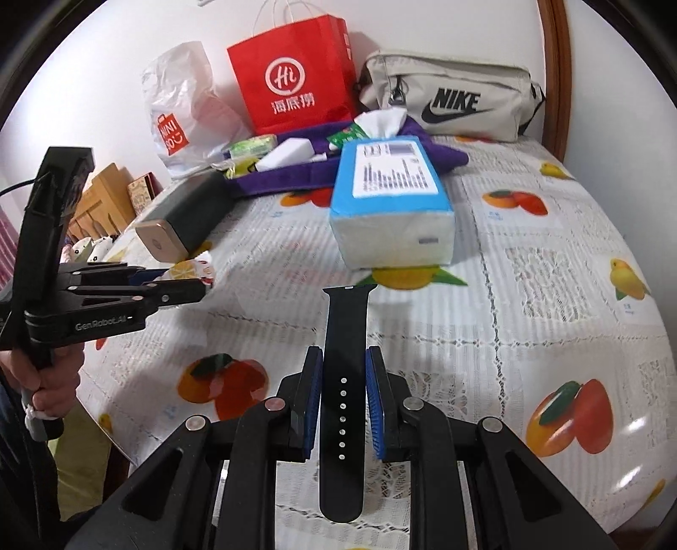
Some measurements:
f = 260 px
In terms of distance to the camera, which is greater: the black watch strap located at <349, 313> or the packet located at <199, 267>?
It would be the packet.
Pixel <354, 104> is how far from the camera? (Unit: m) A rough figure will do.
0.44 m.
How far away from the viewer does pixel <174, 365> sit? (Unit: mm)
That's 181 mm.
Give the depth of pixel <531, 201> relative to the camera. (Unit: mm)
Somewhere near 242 mm.
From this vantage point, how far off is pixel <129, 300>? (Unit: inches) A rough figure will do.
The depth is 5 in.
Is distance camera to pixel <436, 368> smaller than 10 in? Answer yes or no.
Yes.
